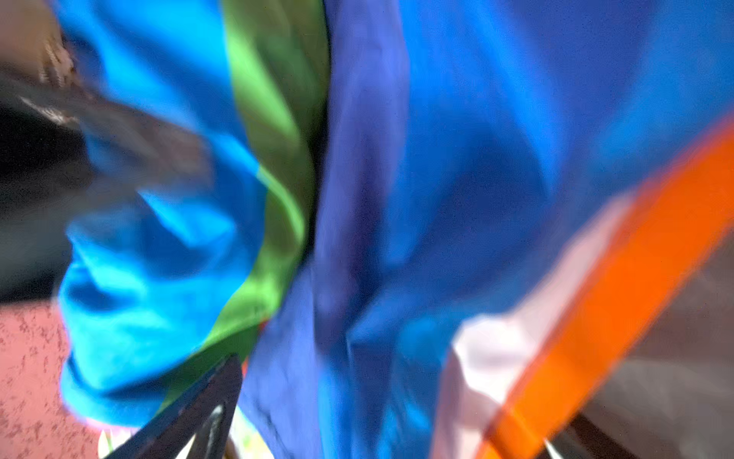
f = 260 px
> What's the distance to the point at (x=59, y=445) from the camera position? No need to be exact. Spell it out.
Fifty centimetres
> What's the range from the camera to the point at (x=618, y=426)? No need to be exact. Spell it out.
Eight centimetres
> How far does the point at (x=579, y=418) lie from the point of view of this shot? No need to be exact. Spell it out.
Eight centimetres
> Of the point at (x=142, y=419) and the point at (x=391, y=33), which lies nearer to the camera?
The point at (x=391, y=33)
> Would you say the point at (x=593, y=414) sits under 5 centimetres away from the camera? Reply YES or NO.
NO
